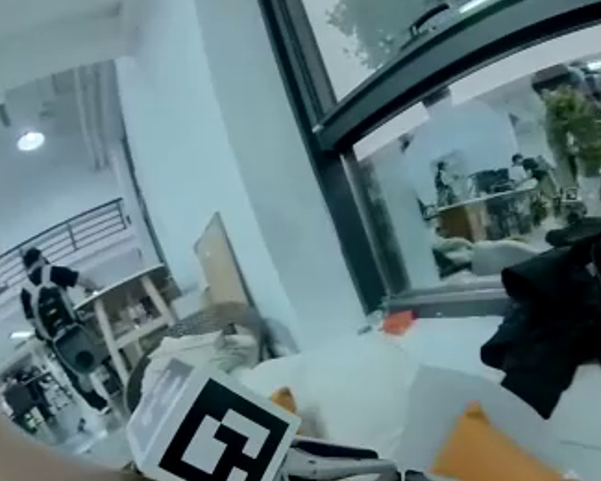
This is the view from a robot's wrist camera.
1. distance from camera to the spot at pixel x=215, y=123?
94.3 centimeters
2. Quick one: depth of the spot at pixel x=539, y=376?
26.0 centimeters
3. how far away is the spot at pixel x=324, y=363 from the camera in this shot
52.5 centimeters
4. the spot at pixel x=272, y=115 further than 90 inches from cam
No
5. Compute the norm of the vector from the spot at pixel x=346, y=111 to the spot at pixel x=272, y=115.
24.3 centimeters
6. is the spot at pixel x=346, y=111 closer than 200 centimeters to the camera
Yes
